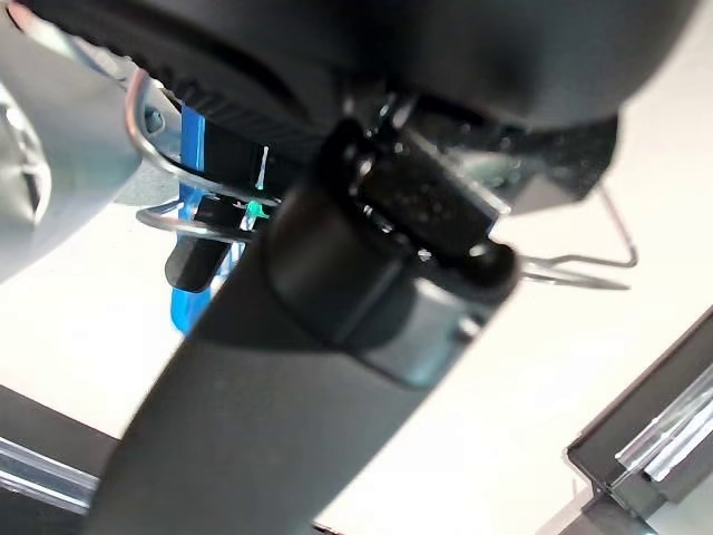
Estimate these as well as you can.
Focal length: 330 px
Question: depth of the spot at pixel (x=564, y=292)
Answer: 79.5cm

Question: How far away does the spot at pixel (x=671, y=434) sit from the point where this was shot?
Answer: 86.4cm

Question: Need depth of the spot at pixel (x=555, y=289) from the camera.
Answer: 78.3cm

